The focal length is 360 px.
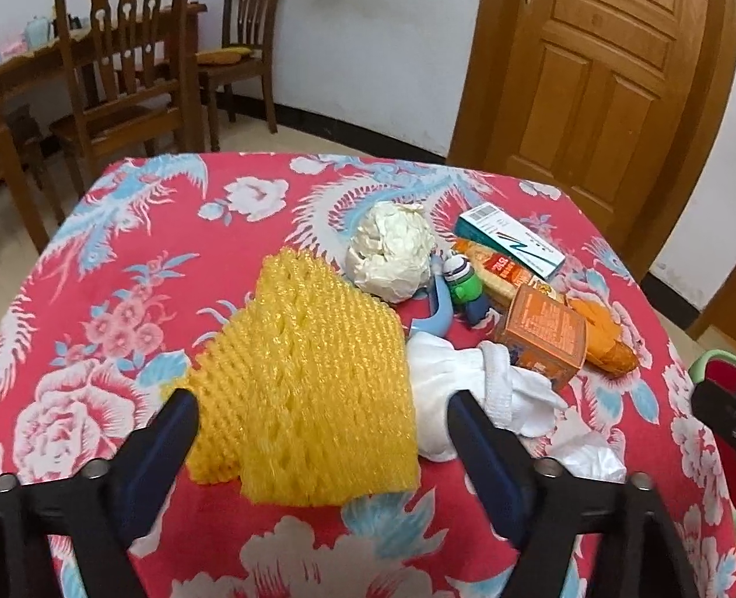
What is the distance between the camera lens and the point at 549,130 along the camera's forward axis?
4.193 feet

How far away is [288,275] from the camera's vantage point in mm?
106

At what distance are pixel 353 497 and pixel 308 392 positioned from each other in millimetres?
36

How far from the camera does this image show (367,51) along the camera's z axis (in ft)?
4.268

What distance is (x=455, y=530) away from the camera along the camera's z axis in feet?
0.460

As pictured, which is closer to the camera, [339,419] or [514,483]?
[514,483]

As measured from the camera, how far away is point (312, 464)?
83 millimetres

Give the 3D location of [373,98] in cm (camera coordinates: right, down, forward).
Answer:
(4.6, -89.7, 144.2)

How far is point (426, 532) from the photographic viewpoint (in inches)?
5.46

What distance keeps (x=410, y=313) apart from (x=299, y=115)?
1792mm

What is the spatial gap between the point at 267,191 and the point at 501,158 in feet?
4.838

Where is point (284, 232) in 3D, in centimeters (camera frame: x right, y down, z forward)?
(-6.3, -5.1, 26.7)

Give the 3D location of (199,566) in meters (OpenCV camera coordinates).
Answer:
(-0.068, 0.116, 0.110)

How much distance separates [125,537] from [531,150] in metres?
1.694

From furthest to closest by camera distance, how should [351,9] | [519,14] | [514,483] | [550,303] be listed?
[351,9], [519,14], [550,303], [514,483]

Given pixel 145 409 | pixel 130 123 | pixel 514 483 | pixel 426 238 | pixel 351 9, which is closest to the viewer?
pixel 514 483

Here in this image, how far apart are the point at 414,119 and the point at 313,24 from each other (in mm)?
678

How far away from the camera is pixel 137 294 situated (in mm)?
204

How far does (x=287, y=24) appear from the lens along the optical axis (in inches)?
53.77

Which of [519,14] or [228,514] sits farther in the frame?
[519,14]

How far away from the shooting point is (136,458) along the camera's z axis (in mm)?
65

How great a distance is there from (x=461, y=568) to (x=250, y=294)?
0.197 m

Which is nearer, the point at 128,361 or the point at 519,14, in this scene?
the point at 128,361
